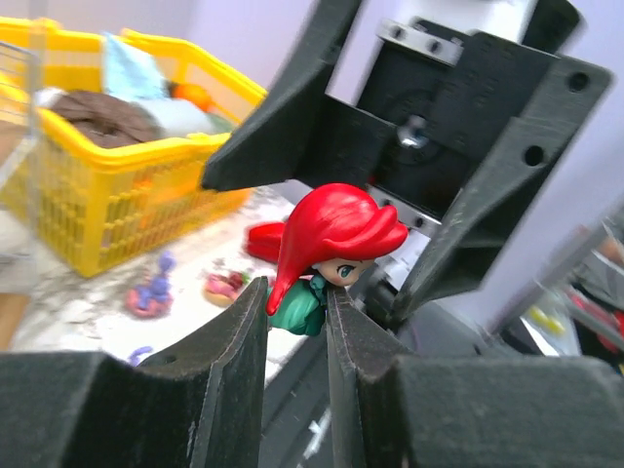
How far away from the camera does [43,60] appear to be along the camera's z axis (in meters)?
0.56

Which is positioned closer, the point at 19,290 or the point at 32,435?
the point at 32,435

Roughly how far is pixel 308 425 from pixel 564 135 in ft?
1.66

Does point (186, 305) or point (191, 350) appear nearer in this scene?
point (191, 350)

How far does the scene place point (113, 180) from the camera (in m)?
0.44

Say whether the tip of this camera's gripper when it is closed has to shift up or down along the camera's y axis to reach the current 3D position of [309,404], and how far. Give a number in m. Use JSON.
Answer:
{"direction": "down", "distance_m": 0.225}

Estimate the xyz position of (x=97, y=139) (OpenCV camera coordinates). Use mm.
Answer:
(-256, -116, 446)

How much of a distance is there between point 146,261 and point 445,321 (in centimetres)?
64.1

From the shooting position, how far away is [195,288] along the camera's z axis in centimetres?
62.8

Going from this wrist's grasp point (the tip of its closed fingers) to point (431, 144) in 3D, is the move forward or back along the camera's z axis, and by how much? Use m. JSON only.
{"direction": "forward", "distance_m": 0.042}

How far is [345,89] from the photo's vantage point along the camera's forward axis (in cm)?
86.3

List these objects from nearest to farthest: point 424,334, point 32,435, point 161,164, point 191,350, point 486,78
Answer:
1. point 32,435
2. point 191,350
3. point 486,78
4. point 161,164
5. point 424,334

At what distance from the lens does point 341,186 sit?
0.12m

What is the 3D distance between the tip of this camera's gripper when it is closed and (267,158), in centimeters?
6.5

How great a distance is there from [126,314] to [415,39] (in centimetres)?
51.5

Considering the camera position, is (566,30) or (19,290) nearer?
(566,30)

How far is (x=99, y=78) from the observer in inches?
25.90

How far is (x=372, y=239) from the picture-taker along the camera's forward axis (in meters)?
0.12

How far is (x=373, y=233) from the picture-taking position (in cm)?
11.5

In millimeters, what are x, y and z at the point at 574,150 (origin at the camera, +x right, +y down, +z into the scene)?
(491, -166, 713)

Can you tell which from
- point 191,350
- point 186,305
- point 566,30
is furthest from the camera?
point 186,305

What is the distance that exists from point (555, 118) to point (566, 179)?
0.72m

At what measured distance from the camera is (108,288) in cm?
55.6

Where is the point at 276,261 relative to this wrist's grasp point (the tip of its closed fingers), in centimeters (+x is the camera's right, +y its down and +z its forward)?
(-6.9, 2.7, 60.6)

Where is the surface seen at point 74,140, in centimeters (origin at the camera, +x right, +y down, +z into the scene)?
(-24.8, -10.1, 39.1)

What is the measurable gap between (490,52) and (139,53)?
61.5 cm

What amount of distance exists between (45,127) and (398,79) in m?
0.39
